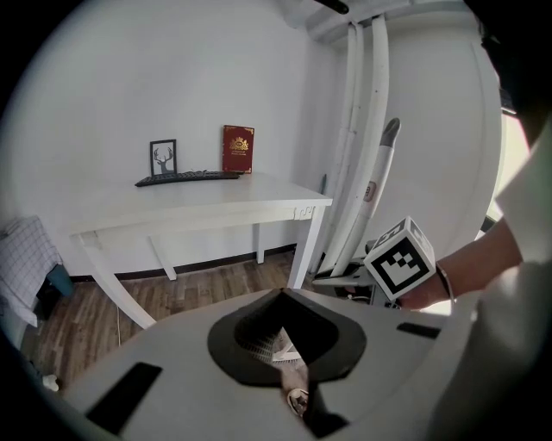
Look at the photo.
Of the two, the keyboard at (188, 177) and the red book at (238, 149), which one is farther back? red book
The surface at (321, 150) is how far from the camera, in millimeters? 955
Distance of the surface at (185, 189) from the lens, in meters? 0.344
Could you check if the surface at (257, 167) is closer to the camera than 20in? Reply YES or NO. NO
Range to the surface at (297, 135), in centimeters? 81.9
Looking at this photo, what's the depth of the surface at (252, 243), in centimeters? 105.6
